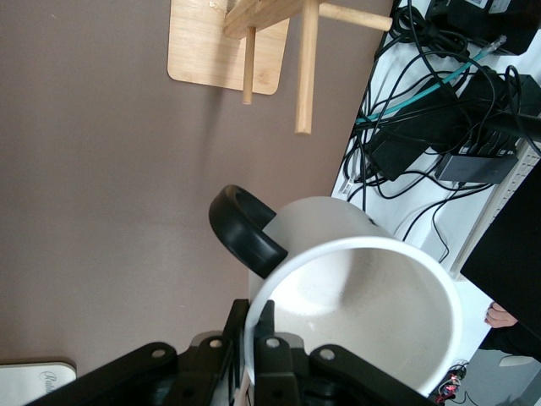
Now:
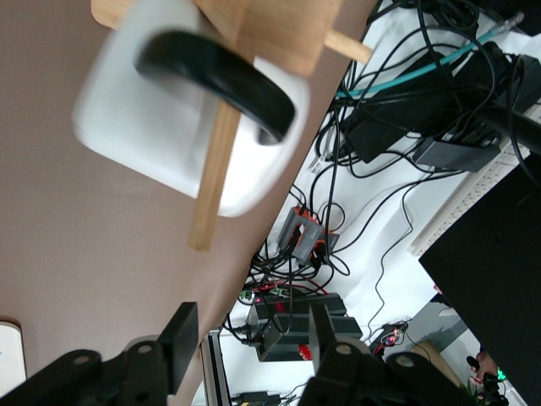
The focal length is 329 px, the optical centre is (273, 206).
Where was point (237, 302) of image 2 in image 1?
hidden
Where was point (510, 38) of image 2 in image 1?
[501, 61]
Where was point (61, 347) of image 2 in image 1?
hidden
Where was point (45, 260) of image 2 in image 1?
[105, 292]
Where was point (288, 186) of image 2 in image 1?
hidden
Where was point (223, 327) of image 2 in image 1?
hidden
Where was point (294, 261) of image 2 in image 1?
hidden
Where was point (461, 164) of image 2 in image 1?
[483, 176]
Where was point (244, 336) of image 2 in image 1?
hidden
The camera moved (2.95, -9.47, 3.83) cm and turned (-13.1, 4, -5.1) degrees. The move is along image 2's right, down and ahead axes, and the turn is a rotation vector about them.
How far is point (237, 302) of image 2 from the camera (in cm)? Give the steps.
Match in image 1: hidden, so can't triangulate
Depth ≈ 77.6 cm
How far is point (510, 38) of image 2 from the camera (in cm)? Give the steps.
Match in image 1: (501, 61)
Lens distortion: small
Without the rotation = (501, 61) rotated by (13.1, -4, 5.1) degrees = (511, -7)
Shift in y = -7 - 38 = -45 px
Pixels from centre = -7 - 206 = -213 px
Depth = (focal length × move down - pixels from centre × move ahead) / shift = (329 × (-9.47) - (-213) × 3.83) / (-45) = (-3115.63 - (-815.79)) / (-45) = -2299.84 / (-45) = 51.1 cm
